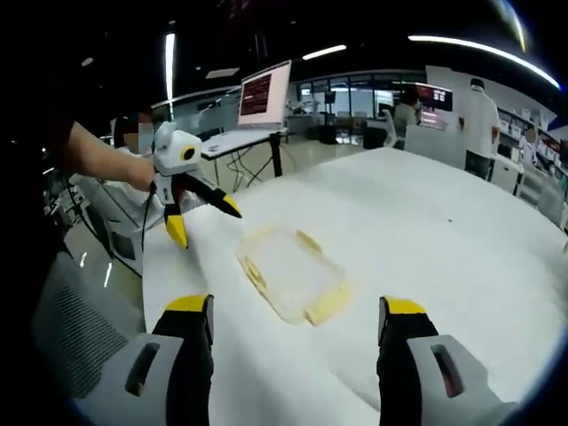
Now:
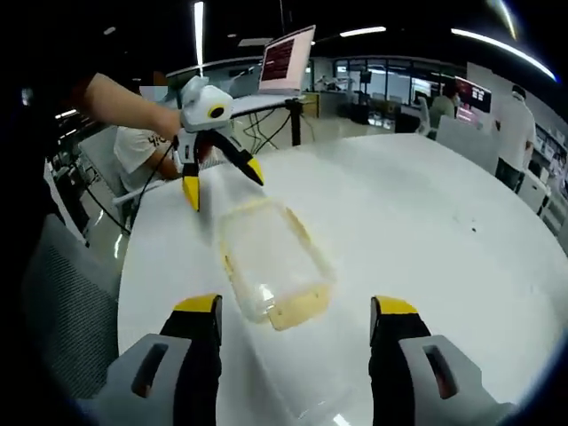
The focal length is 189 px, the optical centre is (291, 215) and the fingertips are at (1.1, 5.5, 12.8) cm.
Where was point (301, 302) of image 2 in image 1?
[330, 299]
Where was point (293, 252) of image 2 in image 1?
[310, 262]
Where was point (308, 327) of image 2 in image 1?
[341, 318]
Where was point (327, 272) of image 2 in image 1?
[344, 273]
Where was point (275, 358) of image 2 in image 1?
[317, 351]
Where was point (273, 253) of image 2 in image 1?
[294, 265]
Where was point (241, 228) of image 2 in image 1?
[259, 249]
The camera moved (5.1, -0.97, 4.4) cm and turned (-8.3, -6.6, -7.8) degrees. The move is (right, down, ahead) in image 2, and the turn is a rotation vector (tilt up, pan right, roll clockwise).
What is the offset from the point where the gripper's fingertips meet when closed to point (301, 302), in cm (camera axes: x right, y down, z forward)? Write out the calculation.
In image 1: (330, 299)
Lens distortion: small
With the camera's turn undone = (330, 299) rotated by (8.3, 6.6, 7.8) degrees = (341, 276)
Disparity in x = 341 − 301 = 40 px
Pixels from centre = 341 − 291 = 50 px
Depth = (focal length × move right − pixels from centre × move ahead) ÷ disparity = (189 × 5.1 − 50 × 4.4) ÷ 40 = (963.9 − 220) ÷ 40 = 743.9 ÷ 40 = 18.6 cm
Right of the camera ≈ 1.2 cm
Down from the camera ≈ 9.3 cm
From the fingertips = (right, down, depth) − fingertips = (1.2, 9.3, 18.6) − (1.1, 5.5, 12.8) = (0.1, 3.8, 5.8) cm
Is that point where the fingertips would close? no
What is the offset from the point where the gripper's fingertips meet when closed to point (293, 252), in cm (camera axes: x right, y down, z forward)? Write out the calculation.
In image 1: (310, 262)
Lens distortion: small
With the camera's turn undone = (310, 262) rotated by (8.3, 6.6, 7.8) degrees = (327, 238)
Disparity in x = 327 − 293 = 34 px
Pixels from centre = 327 − 291 = 36 px
Depth = (focal length × move right − pixels from centre × move ahead) ÷ disparity = (189 × 5.1 − 36 × 4.4) ÷ 34 = (963.9 − 158.4) ÷ 34 = 805.5 ÷ 34 = 23.7 cm
Right of the camera = (x − centre x) × depth ÷ focal length = (293 − 291) × 23.7 ÷ 189 = 0.3 cm
Down from the camera = (y − centre y) × depth ÷ focal length = (252 − 215) × 23.7 ÷ 189 = 4.6 cm
From the fingertips = (right, down, depth) − fingertips = (0.3, 4.6, 23.7) − (1.1, 5.5, 12.8) = (-0.8, -0.9, 10.9) cm
Is that point where the fingertips would close? no
